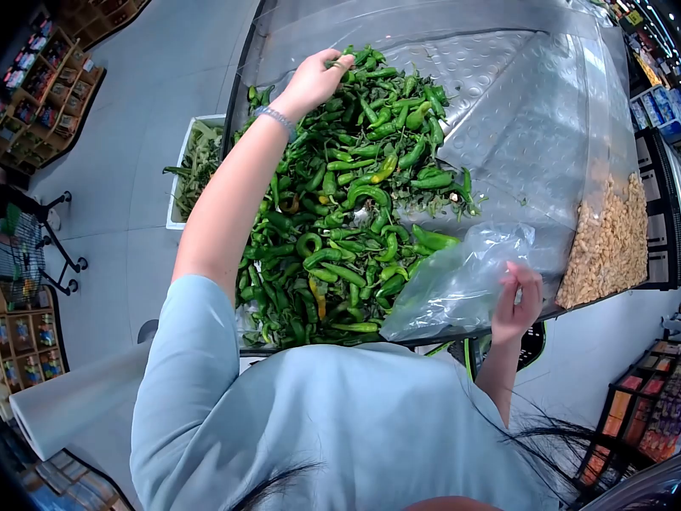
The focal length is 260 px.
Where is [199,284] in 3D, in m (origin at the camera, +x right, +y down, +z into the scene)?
(-0.130, 0.026, 0.214)

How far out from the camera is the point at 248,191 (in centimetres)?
26.9

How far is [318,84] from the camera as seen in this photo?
0.268 meters

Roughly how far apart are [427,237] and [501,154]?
200mm

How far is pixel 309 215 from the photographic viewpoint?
0.387 metres

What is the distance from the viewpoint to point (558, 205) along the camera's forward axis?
408 mm

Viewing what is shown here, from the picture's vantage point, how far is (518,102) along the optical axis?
0.299 metres

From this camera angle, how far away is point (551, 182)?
1.258ft

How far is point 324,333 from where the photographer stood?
1.392 ft

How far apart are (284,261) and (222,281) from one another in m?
0.153

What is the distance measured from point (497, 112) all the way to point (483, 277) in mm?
261

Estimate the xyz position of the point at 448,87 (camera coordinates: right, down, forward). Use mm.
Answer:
(171, -272, 330)

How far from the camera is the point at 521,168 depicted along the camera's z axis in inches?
14.60

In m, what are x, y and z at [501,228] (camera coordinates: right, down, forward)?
(0.264, -0.045, 0.372)

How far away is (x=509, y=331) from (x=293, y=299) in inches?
12.75

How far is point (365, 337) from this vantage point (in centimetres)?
41.7
